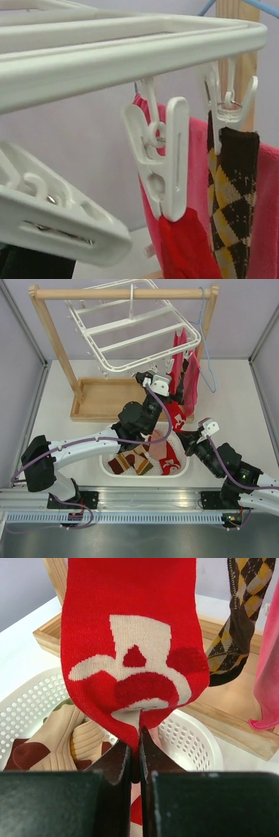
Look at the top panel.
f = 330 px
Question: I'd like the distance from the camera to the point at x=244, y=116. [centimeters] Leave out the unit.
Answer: 19.0

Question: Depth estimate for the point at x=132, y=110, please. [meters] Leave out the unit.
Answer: 0.145

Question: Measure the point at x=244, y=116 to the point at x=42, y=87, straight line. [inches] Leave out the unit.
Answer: 5.1

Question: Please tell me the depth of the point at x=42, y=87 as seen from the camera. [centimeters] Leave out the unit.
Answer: 9.7

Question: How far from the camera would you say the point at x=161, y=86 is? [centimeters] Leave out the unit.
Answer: 60.3

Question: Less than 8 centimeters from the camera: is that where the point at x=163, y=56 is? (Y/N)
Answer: N

